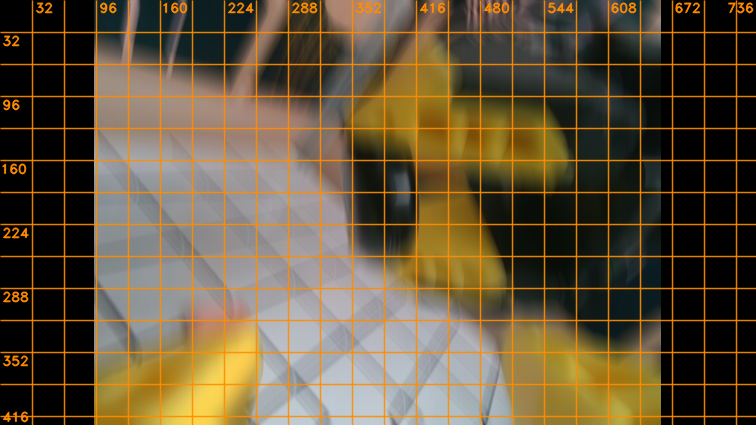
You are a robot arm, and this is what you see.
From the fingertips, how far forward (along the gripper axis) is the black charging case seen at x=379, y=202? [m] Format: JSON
{"estimate_m": 0.02}
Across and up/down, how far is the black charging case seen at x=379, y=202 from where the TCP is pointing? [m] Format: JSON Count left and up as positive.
{"left_m": 0.00, "up_m": 0.03}
